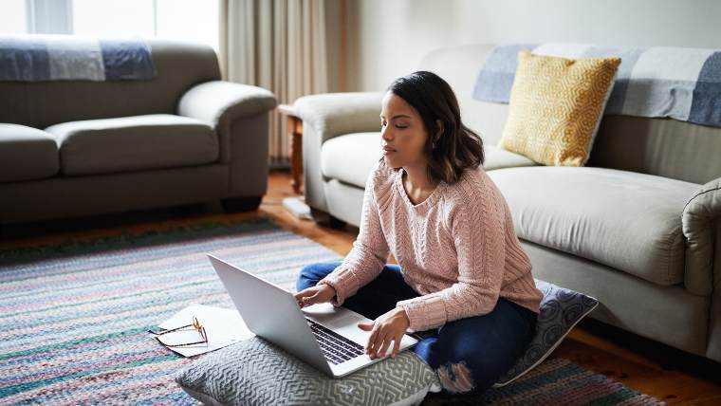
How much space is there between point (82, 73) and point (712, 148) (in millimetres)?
2759

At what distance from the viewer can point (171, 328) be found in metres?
2.23

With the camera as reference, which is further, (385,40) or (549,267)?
(385,40)

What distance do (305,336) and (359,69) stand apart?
3.59 meters

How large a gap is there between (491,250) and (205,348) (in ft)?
2.85

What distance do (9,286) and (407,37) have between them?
259 centimetres

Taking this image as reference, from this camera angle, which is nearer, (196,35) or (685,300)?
(685,300)

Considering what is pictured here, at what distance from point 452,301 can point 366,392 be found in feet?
0.93

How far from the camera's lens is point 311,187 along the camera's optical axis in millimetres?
3561

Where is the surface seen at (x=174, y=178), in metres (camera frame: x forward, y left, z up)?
(3.47, 0.85, 0.11)

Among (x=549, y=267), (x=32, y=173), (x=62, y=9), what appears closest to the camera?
(x=549, y=267)

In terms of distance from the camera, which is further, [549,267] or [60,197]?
[60,197]

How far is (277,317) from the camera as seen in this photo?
4.94ft

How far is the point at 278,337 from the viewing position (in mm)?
1578

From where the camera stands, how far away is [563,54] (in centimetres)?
298

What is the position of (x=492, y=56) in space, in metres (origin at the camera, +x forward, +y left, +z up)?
(3.27, -0.57, 0.63)

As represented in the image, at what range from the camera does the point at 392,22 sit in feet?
14.7

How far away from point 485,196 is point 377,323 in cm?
37

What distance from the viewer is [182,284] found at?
266cm

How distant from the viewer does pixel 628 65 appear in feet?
8.98

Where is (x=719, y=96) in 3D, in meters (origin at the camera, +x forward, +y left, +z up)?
(2.42, -1.14, 0.34)

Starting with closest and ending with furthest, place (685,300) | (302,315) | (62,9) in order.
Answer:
(302,315), (685,300), (62,9)

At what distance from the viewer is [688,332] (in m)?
1.91
